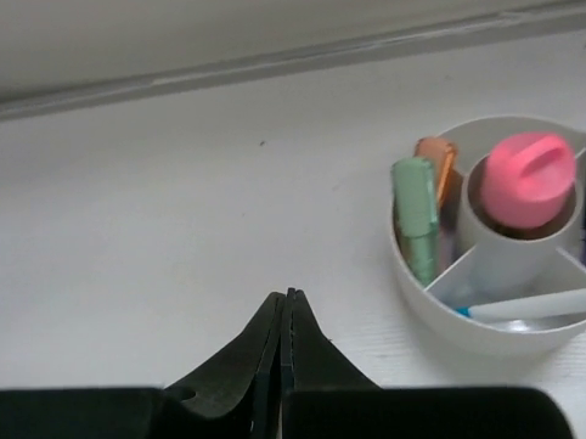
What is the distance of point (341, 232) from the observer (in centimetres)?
41.0

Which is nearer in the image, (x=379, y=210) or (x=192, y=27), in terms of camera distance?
(x=379, y=210)

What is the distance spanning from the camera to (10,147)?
557 mm

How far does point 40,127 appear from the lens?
56.2cm

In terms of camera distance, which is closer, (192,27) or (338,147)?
(338,147)

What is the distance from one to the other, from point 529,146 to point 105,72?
0.513 metres

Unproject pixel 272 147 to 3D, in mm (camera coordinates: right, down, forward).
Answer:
(-19, -69, 469)

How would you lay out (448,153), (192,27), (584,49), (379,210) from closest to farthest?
(448,153) → (379,210) → (584,49) → (192,27)

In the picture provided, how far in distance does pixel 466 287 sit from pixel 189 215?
0.261 meters

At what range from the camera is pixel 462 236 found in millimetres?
287

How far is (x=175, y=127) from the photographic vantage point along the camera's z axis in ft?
1.680

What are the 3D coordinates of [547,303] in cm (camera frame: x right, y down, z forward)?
(14.1, 4.6, 26.0)

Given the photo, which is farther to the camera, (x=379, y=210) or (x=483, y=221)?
(x=379, y=210)

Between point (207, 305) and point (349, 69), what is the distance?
275 mm

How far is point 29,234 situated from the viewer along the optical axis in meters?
0.489

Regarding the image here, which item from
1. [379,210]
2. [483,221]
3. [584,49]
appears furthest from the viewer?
[584,49]

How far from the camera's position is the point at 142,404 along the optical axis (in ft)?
0.107

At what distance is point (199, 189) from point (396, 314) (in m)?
0.222

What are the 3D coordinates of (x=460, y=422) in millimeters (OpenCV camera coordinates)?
(11, 14, 31)

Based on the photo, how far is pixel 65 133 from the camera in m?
0.548

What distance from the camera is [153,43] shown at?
550 millimetres

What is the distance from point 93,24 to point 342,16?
0.268 metres

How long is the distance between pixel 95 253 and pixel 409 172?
0.312 m
